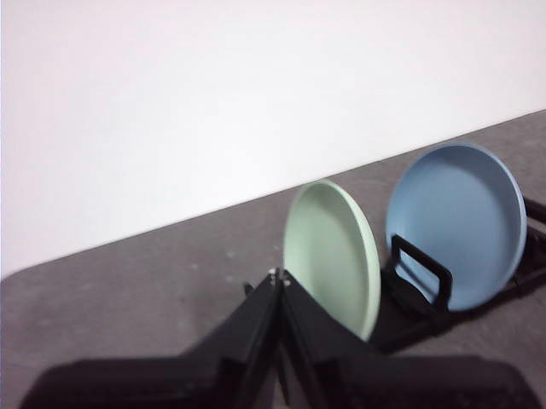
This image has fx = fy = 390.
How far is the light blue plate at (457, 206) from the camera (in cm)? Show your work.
Physical size ≈ 17.9 cm
Opposite edges: (408, 168), (512, 273)
Size in the image = √((512 − 408)² + (273 − 168)²) = 148 px
Distance from the camera = focal length × physical size / size in the image = 390 × 17.9 / 148 = 47.2 cm
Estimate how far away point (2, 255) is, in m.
0.770
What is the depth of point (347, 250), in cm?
42.3
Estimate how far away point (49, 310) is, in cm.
63.7
